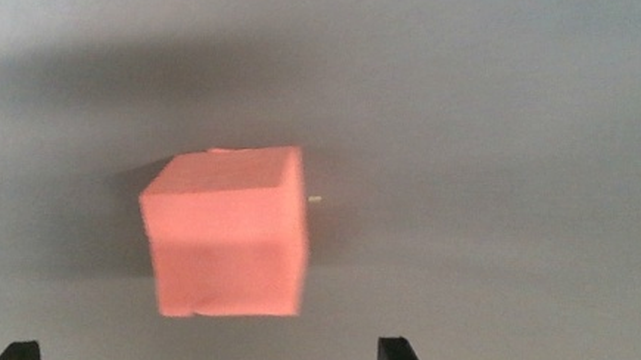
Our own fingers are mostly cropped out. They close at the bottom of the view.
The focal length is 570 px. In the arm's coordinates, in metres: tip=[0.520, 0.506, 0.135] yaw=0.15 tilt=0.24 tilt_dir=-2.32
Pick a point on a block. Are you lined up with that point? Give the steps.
Block: pixel (223, 233)
Going straight down, the gripper lands at: (250, 247)
Offset right in the image ≈ -0.010 m
Offset up in the image ≈ 0.006 m
Image right, in the arm's axes = (cos(yaw), sin(yaw)) = (cos(0.15), sin(0.15)) = (0.989, 0.149)
Image up, in the arm's axes = (-sin(yaw), cos(yaw)) = (-0.149, 0.989)
Move = offset right × image right + offset up × image up = -0.010 × (0.989, 0.149) + 0.006 × (-0.149, 0.989) = (-0.011, 0.004) m
Target = tip + move = (0.520, 0.506) + (-0.011, 0.004) = (0.509, 0.510) m
Distance to move = √((-0.011)² + 0.004²) = 0.012 m
Lined up (within 0.02 m)? 0.012 < 0.02, so yes
